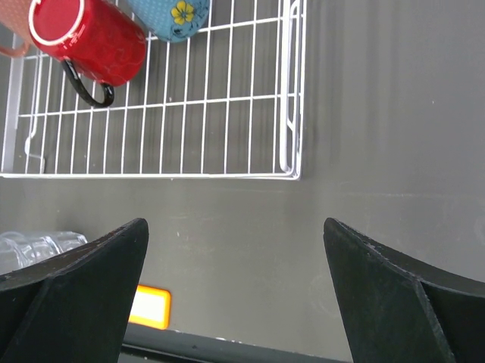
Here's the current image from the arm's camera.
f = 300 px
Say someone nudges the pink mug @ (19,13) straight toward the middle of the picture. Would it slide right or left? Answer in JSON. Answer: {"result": "right"}
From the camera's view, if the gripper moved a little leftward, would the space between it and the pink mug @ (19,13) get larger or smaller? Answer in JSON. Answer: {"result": "smaller"}
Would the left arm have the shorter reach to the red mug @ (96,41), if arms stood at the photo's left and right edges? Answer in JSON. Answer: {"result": "yes"}
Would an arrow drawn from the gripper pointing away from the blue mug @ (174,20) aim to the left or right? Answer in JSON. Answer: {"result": "right"}
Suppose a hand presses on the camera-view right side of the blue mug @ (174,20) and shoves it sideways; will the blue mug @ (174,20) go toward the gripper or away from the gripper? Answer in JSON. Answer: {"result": "away from the gripper"}
